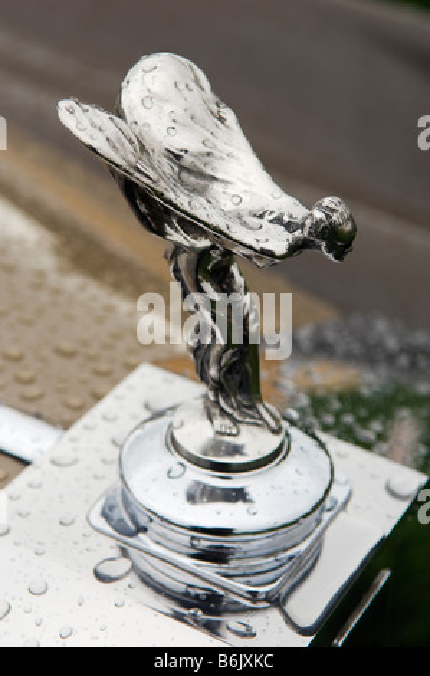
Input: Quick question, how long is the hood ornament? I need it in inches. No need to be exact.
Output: 5 in
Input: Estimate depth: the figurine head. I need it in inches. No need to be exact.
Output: 13 in
